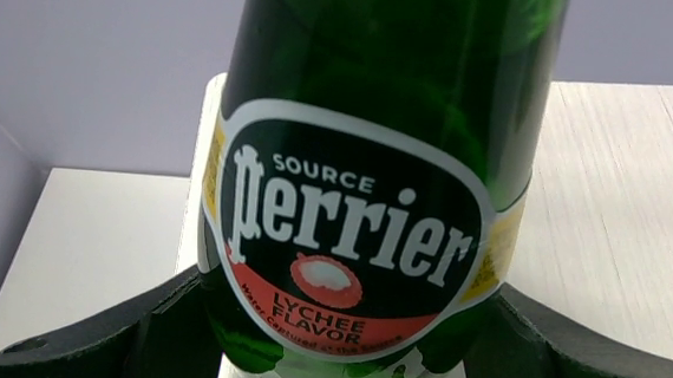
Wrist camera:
end effector tip to the bottle @ (368,173) distance ... 7cm
